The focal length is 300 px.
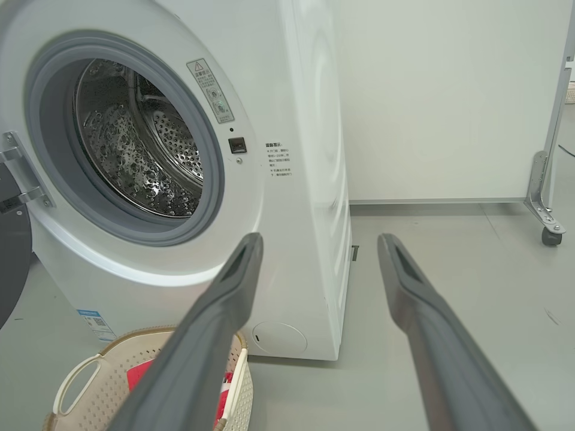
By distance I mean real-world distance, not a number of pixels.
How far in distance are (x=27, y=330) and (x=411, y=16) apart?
1.28 m

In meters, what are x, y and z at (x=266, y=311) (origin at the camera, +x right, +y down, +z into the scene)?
(-0.040, 0.164, 0.496)

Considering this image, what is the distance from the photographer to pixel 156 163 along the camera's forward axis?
70.4 cm

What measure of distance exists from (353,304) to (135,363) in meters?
0.47

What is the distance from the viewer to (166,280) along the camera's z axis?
517 millimetres

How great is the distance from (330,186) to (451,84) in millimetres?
511

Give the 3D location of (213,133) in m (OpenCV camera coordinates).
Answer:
(-0.097, -0.104, 0.391)

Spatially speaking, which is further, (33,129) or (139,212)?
(139,212)

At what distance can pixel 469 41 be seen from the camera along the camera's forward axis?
702mm

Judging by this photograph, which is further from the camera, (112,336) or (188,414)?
(112,336)

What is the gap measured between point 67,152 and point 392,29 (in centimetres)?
74.9

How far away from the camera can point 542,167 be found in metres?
0.78

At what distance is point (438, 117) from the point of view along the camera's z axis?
79.9 cm

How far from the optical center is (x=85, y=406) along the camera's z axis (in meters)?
0.45

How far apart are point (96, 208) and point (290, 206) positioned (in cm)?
35.4

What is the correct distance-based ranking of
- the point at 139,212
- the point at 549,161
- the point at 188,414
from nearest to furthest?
1. the point at 188,414
2. the point at 139,212
3. the point at 549,161

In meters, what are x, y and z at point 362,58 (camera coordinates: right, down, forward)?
(0.192, -0.408, 0.785)

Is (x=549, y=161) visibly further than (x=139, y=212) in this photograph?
Yes

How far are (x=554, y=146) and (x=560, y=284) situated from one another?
1.259ft

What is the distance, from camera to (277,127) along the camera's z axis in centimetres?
34.9

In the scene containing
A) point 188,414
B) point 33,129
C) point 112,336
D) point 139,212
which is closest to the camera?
point 188,414

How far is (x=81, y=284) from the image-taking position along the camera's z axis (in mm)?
577

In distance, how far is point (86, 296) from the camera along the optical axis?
593mm
